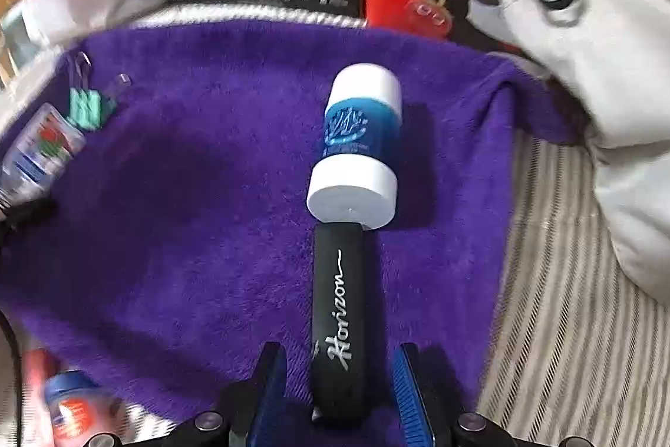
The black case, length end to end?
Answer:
81 mm.
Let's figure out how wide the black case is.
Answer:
20 mm.
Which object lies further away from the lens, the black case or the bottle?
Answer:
The bottle.
